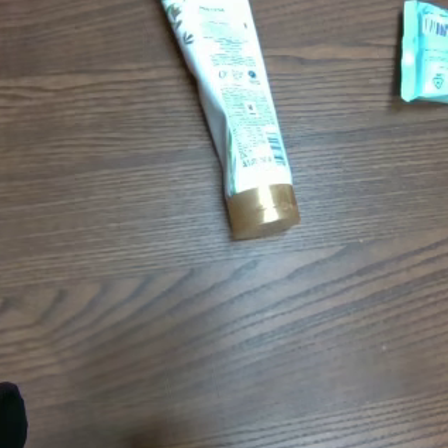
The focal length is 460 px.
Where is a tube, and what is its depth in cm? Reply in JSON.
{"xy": [209, 14], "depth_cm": 33.1}
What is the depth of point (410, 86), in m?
0.356
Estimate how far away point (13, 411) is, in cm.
9.2
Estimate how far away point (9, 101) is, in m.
0.339
